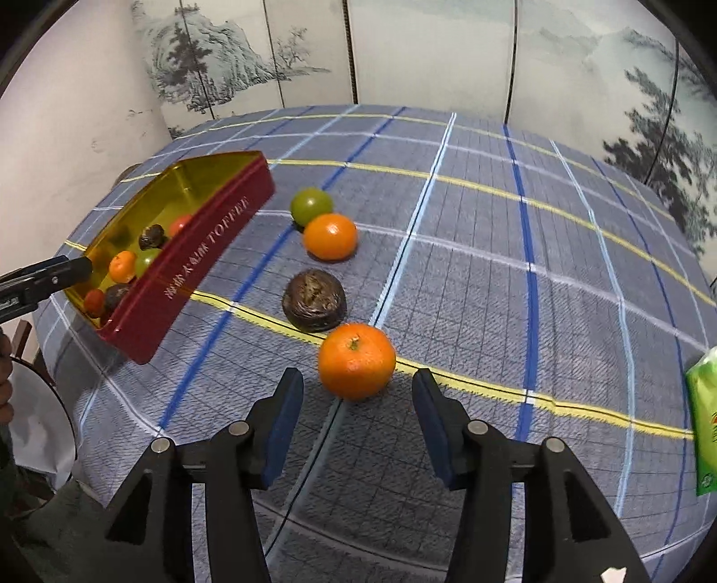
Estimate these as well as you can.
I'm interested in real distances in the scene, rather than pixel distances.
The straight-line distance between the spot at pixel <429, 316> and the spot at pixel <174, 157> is 24.9 in.
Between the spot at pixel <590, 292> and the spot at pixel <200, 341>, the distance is 12.4 in.
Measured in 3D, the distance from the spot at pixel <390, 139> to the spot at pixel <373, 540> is 17.1 in.
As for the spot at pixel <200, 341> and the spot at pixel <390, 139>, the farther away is the spot at pixel <390, 139>.
